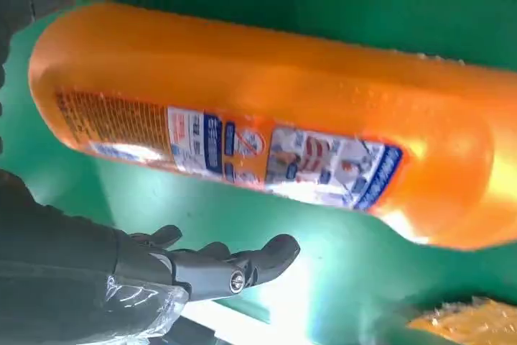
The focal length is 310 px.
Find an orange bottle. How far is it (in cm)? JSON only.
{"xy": [318, 121], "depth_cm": 12.5}
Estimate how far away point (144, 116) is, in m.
0.146
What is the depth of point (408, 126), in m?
0.118
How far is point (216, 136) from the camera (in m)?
0.141
